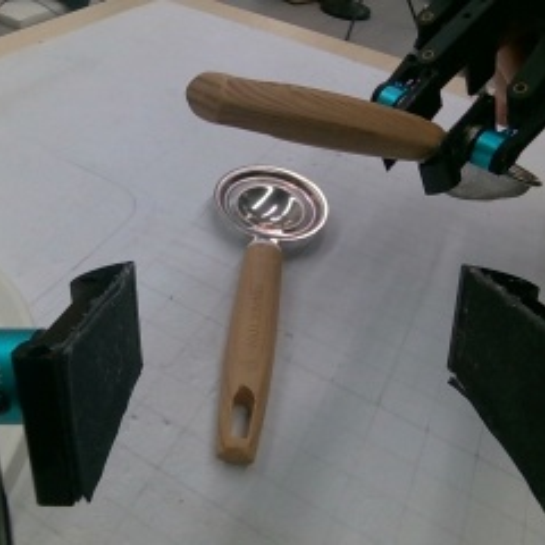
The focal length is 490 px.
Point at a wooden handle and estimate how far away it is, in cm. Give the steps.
Pixel: (309, 116)
Edge pixels: (309, 144), (319, 91)
Size in the image = √((319 − 309)² + (144 − 91)²) = 54 px
Actual size ≈ 1.6 cm
Distance from the camera = focal length × actual size ÷ size in the image = 490 × 1.6 ÷ 54 = 14.5 cm
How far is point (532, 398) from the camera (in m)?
0.08
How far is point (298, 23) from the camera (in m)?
2.46
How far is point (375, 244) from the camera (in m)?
0.32
